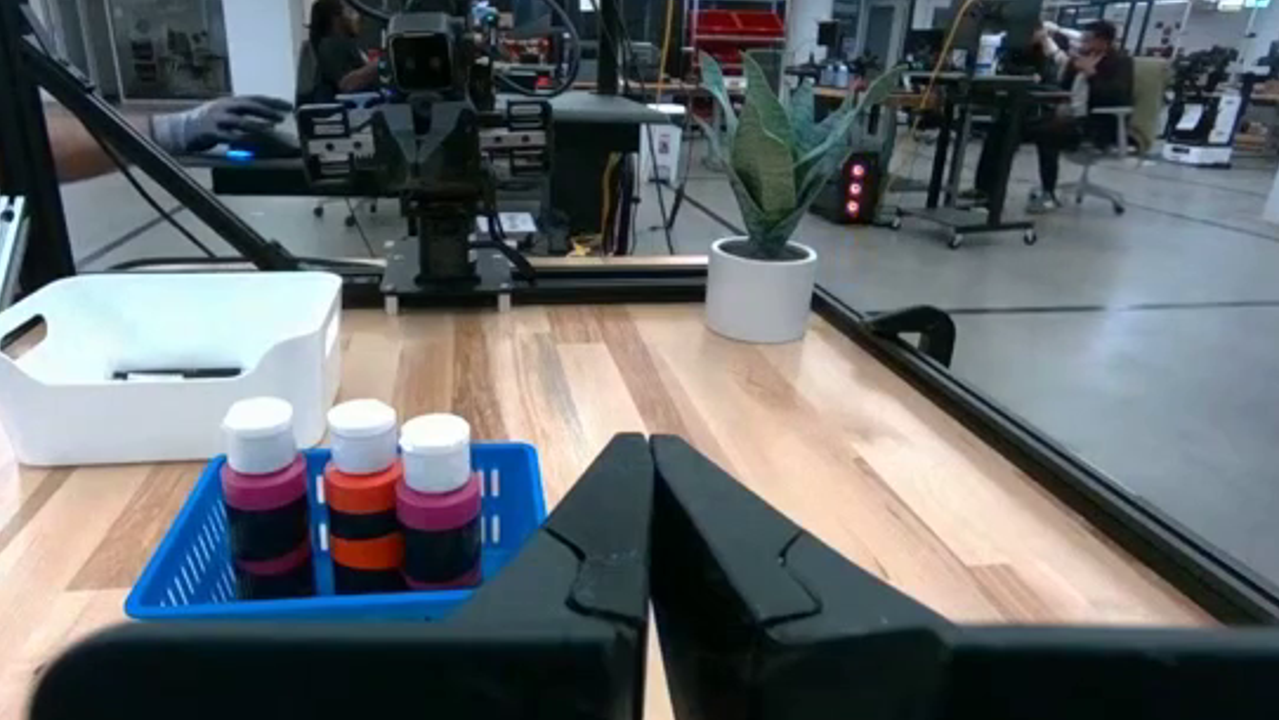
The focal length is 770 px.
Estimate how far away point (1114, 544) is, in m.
0.42
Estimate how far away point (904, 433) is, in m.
0.53
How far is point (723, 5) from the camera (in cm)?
394.5
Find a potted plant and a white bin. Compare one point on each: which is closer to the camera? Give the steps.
Potted plant: pixel (777, 149), depth: about 63.1 cm
White bin: pixel (189, 319), depth: about 56.1 cm
Depths: 56.1 < 63.1
Closer: white bin
